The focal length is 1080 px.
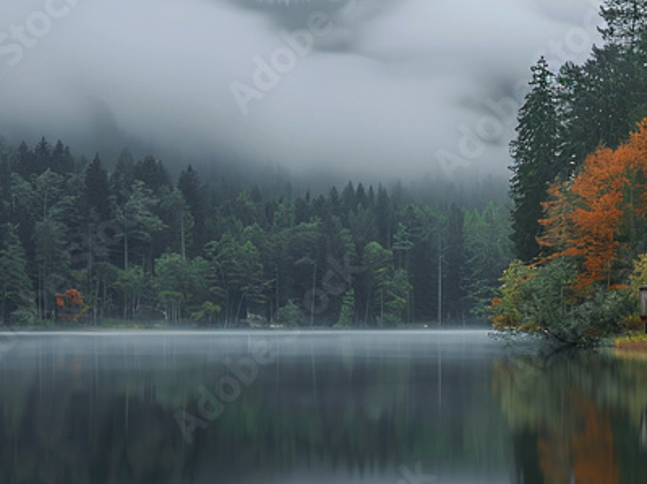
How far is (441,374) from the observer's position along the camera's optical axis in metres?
39.4

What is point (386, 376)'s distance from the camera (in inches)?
1534

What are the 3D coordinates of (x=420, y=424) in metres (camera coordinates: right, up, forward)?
(1.97, -3.70, 21.40)

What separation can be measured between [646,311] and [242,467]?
2617cm

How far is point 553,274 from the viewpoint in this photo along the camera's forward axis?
58326mm

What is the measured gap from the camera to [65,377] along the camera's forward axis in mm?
38445

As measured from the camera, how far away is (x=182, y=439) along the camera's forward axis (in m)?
19.0

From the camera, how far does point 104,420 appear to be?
74.4 ft

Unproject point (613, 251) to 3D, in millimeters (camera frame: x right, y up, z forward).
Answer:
(16412, -545, 59781)

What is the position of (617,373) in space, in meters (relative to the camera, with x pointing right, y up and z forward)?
(10.36, -4.62, 36.96)

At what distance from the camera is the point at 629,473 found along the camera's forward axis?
1376cm

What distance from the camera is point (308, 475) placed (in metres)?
14.9

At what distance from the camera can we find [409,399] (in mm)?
28170
